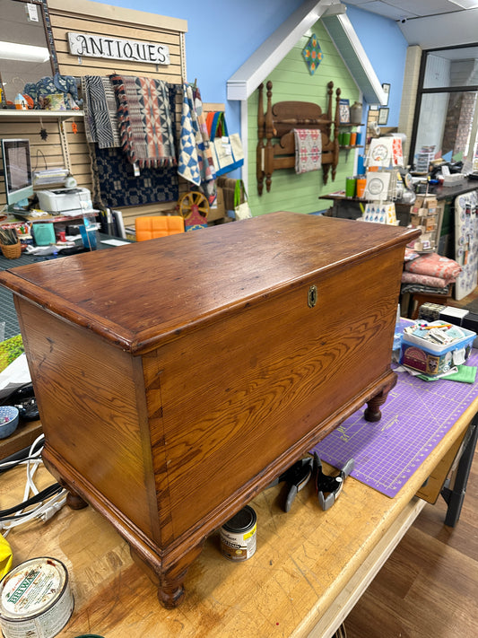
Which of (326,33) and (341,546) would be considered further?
(326,33)

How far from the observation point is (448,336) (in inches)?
59.3

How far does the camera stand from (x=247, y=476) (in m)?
0.82

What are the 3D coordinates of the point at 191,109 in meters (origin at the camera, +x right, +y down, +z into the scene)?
(-0.39, -1.73, 3.55)

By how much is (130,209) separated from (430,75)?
5941mm

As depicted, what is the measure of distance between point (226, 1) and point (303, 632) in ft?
15.1

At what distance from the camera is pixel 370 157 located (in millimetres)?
3133

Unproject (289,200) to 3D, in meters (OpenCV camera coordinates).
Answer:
(0.60, -1.42, 5.17)

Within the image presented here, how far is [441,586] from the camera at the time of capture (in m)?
1.59

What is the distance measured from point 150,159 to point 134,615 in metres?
3.22

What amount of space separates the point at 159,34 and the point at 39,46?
1022 mm

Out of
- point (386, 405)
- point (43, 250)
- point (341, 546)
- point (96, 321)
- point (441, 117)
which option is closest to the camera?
point (96, 321)

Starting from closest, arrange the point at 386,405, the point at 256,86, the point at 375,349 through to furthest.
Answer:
the point at 375,349, the point at 386,405, the point at 256,86

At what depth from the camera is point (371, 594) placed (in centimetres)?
159

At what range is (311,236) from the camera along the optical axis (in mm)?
1068

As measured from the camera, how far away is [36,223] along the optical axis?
2.51 m

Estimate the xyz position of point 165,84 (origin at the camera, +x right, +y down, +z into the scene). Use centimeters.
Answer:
(-58, -184, 339)

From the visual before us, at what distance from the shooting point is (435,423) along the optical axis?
49.5 inches

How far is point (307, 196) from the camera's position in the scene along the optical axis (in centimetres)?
546

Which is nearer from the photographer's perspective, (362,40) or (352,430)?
(352,430)

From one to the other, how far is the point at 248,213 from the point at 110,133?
1.57m

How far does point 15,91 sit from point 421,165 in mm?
4367

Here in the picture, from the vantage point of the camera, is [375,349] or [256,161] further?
[256,161]
